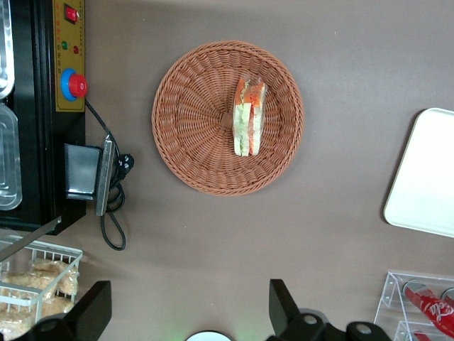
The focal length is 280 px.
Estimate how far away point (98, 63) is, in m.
0.55
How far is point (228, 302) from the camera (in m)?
0.67
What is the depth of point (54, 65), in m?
0.44
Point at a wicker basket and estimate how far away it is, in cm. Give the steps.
Location: (191, 135)
Edge pixels: (228, 41), (228, 195)
Apparent size = 195 − 41 = 154 px
True size ≈ 28.8 cm
Distance from the camera = focal length × true size ÷ apparent size = 280 × 28.8 ÷ 154 = 52.4 cm
